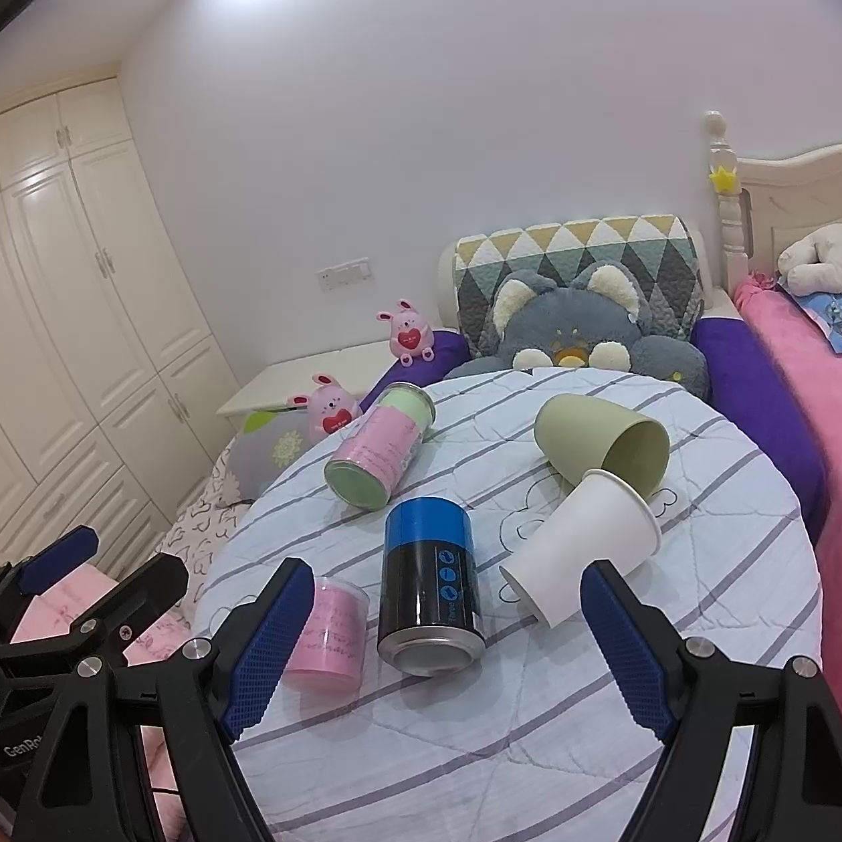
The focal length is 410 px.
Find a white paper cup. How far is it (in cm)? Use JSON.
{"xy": [580, 555], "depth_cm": 22.8}
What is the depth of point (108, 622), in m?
0.091
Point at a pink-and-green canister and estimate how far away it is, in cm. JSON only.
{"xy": [380, 455], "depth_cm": 38.2}
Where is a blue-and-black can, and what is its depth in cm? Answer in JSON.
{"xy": [429, 589], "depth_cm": 23.5}
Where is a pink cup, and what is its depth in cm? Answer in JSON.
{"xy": [330, 633], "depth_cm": 24.1}
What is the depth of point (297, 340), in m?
1.724
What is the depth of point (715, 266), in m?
0.928
